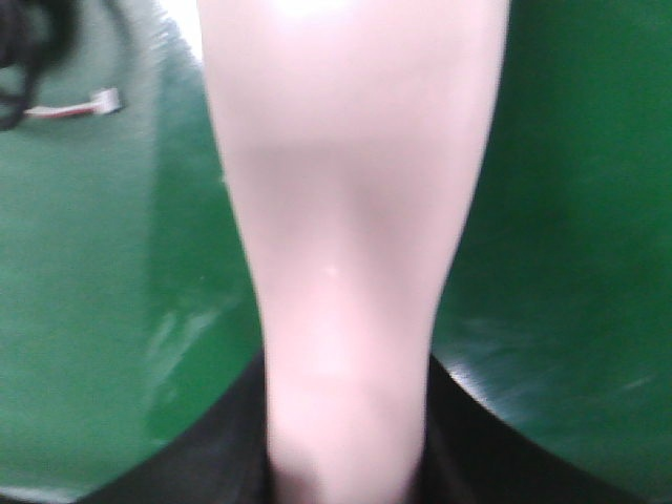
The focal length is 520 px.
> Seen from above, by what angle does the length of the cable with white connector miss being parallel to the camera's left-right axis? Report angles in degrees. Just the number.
5
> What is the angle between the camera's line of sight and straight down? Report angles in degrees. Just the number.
20
